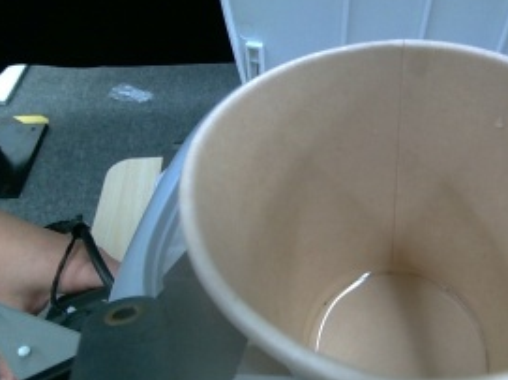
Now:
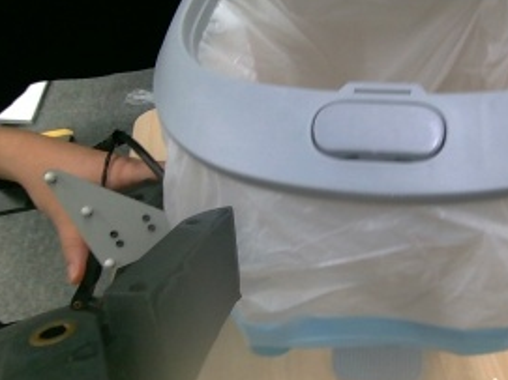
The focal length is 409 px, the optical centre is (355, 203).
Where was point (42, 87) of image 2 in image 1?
[21, 68]
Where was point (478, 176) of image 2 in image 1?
out of view
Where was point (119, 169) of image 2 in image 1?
[74, 271]
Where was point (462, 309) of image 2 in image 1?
out of view
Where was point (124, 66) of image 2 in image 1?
[113, 60]
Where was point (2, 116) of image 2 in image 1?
out of view
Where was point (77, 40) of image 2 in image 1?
[66, 29]
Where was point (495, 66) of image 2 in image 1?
hidden
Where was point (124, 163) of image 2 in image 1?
[82, 264]
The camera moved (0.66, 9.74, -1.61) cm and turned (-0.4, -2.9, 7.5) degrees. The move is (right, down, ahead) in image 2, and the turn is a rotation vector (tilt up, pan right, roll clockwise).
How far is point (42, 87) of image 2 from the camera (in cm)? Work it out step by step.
In image 1: (21, 68)
Lens distortion: small
With the camera's turn undone = (21, 68) rotated by (0.4, 2.9, -7.5) degrees = (39, 112)
Disparity in y = 112 − 87 = 25 px
Pixels from centre = 112 − 203 = -91 px
Depth = (focal length × move down − pixels from centre × move ahead) ÷ disparity = (409 × 9.74 − (-91) × (-1.61)) ÷ 25 = (3983.66 − 146.51) ÷ 25 = 3837.15 ÷ 25 = 153.5 cm
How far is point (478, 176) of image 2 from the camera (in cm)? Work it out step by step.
In image 1: out of view, so can't triangulate
Depth ≈ 12.0 cm
